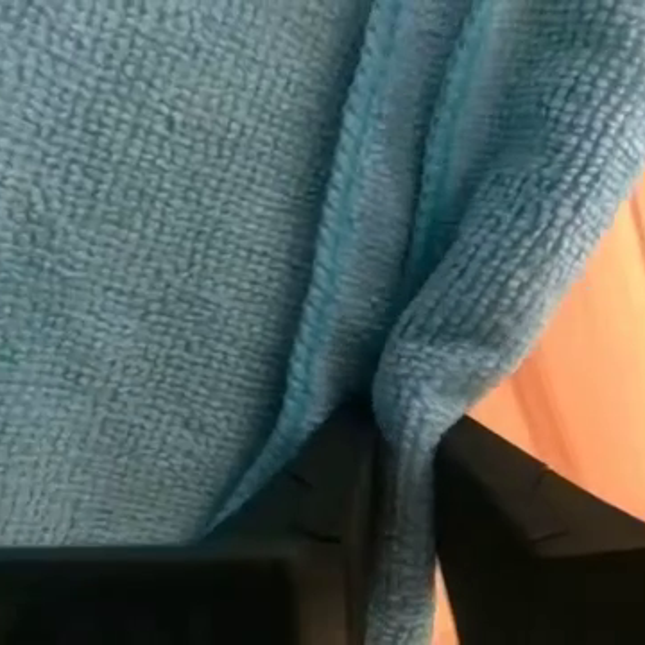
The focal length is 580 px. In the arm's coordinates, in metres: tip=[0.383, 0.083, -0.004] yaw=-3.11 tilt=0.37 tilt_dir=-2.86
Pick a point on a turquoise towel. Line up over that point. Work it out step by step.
Turquoise towel: at (52, 233)
Where the gripper would land: (394, 406)
Error right in the picture ≈ -0.058 m
Error up in the picture ≈ 0.037 m
Picture right, in the arm's axes = (cos(yaw), sin(yaw)) = (cos(-3.11), sin(-3.11)) = (-1.000, -0.032)
Picture up, in the arm's axes = (-sin(yaw), cos(yaw)) = (0.032, -1.000)
Move = error right × picture right + error up × picture up = -0.058 × (-1.000, -0.032) + 0.037 × (0.032, -1.000) = (0.059, -0.035) m
Goal = tip + move = (0.383, 0.083) + (0.059, -0.035) = (0.442, 0.048) m
Distance to move = √(0.059² + (-0.035)²) = 0.069 m
Already lined up (within 0.02 m)? 0.069 ≥ 0.02, so no
